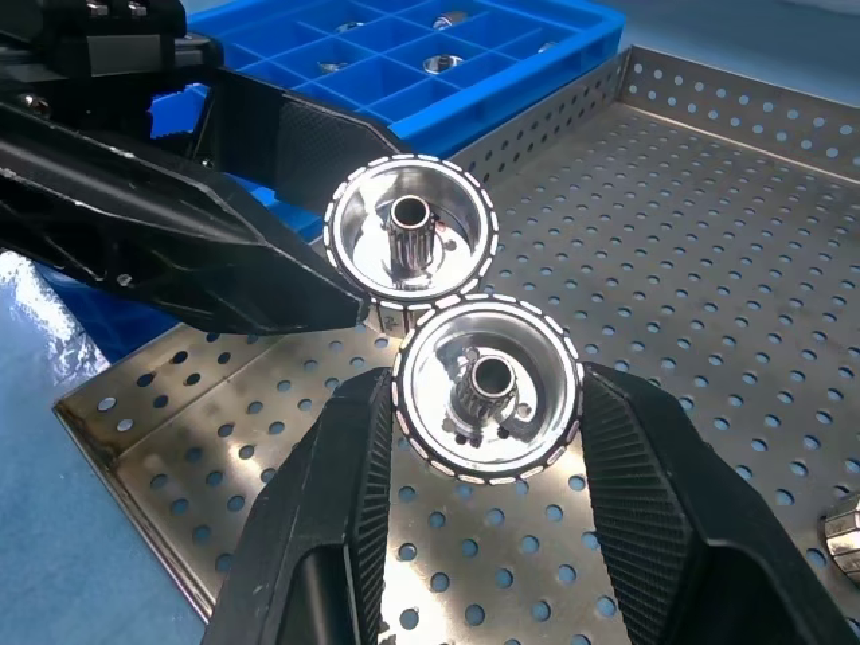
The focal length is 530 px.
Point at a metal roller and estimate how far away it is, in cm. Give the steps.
Pixel: (410, 234)
Edges: (345, 275), (481, 186)
Size in pixels = sqrt((481 - 345)^2 + (275 - 186)^2) = 163 px
Actual size: about 3.4 cm
Depth = focal length * actual size / size in pixels = 530 * 3.4 / 163 = 11.1 cm
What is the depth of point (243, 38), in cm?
42.6
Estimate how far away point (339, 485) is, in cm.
6.5
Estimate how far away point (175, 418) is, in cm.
22.6
